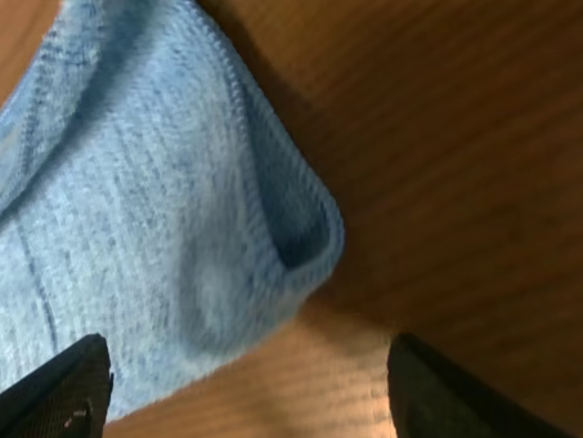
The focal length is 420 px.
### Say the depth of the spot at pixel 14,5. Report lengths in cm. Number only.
17.3

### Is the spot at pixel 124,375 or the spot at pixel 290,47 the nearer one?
spot at pixel 290,47

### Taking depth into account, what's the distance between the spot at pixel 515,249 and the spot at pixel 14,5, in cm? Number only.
21.5

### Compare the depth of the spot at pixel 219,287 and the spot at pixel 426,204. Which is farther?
spot at pixel 219,287

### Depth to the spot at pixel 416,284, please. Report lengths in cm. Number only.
9.9

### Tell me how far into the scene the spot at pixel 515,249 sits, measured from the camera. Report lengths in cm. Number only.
8.9

